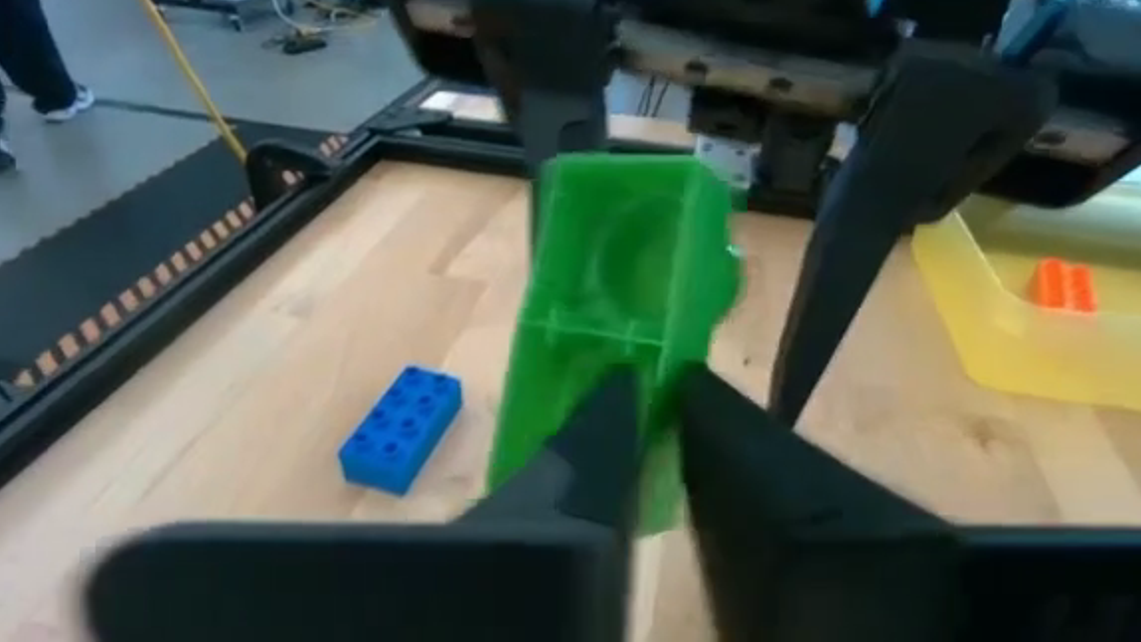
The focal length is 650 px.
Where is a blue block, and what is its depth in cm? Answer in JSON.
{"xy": [386, 450], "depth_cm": 29.7}
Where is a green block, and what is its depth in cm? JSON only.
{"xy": [635, 267], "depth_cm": 11.5}
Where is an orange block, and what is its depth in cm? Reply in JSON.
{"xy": [1062, 291], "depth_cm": 42.8}
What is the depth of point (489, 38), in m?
0.144
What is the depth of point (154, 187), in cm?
218.3
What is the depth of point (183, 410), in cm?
33.3
